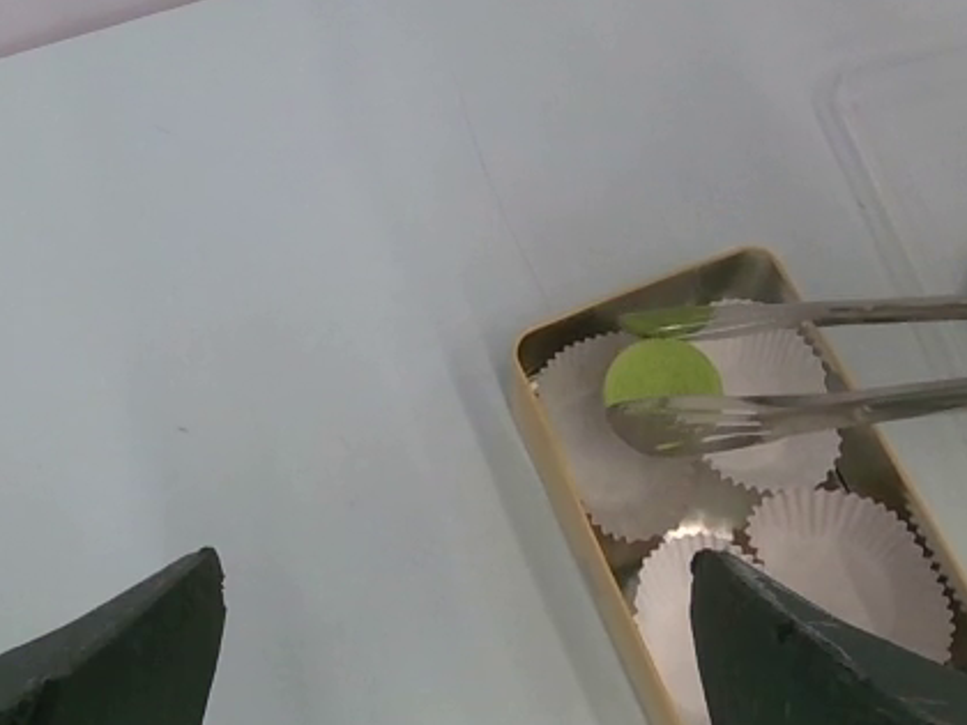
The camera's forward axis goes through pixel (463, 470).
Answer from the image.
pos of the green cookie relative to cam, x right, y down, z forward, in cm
(7.6, -4.0, 36.1)
